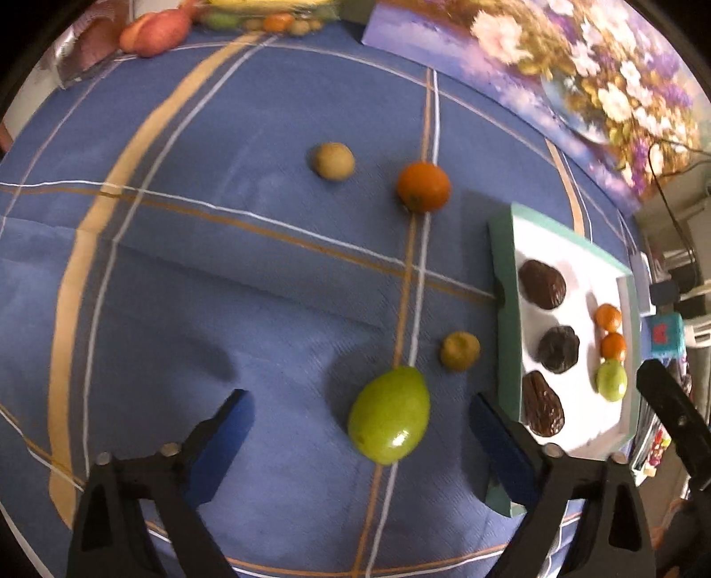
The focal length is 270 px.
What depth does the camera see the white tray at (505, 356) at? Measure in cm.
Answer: 16.6
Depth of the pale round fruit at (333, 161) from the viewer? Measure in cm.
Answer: 14.9
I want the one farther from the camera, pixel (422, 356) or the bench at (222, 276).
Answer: pixel (422, 356)
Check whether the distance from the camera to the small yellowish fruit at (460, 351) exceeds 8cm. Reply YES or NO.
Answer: YES
